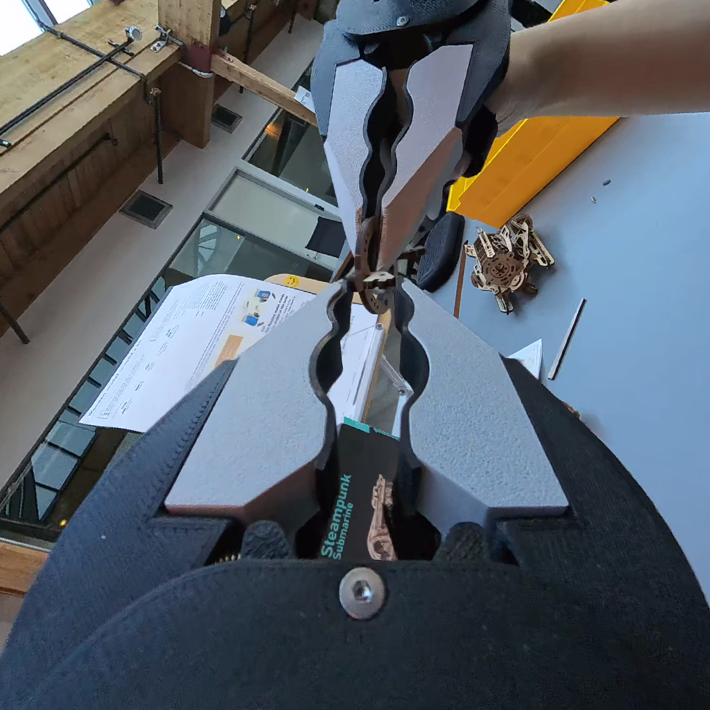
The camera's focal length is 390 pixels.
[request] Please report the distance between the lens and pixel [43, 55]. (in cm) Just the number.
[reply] 346.4
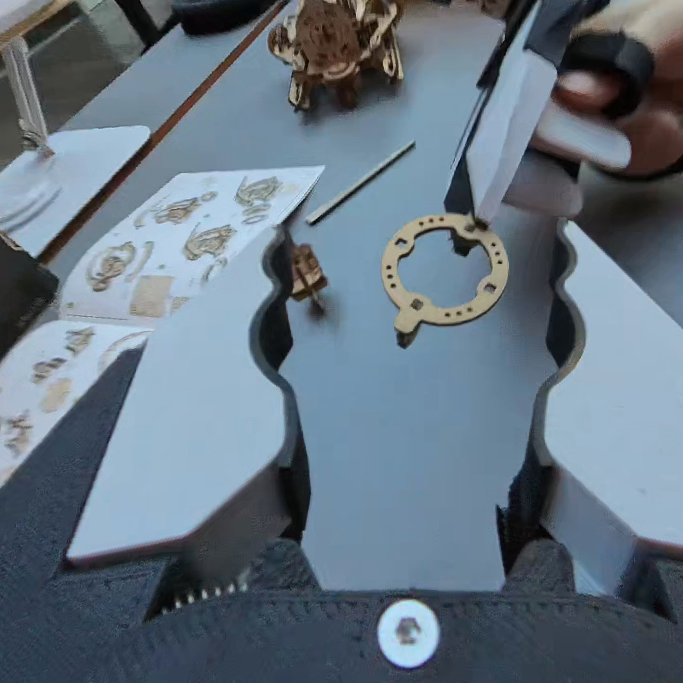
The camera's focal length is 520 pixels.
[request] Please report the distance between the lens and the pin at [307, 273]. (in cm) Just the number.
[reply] 28.9
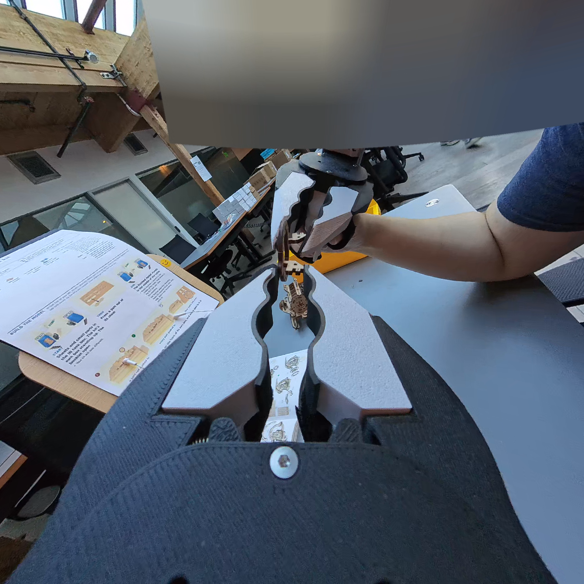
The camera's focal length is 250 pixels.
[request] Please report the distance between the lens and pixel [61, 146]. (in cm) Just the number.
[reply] 405.0
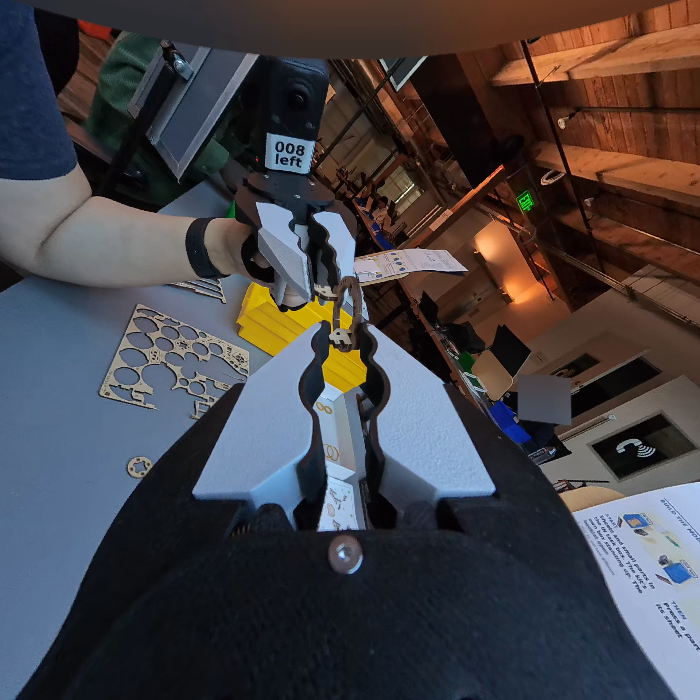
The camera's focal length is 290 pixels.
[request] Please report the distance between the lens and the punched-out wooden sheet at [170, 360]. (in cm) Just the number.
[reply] 40.6
